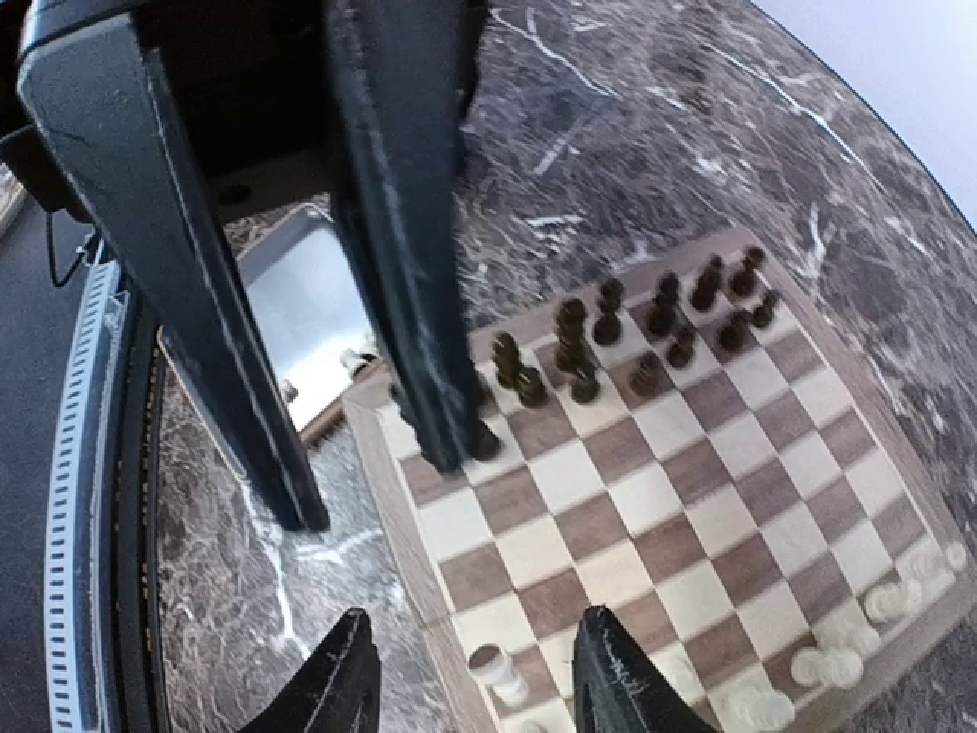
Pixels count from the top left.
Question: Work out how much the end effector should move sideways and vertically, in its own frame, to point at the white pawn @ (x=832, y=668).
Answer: It's 14.6 cm to the right and 9.0 cm down in the gripper's frame.

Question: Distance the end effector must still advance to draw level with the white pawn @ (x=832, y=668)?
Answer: The white pawn @ (x=832, y=668): 2.5 cm.

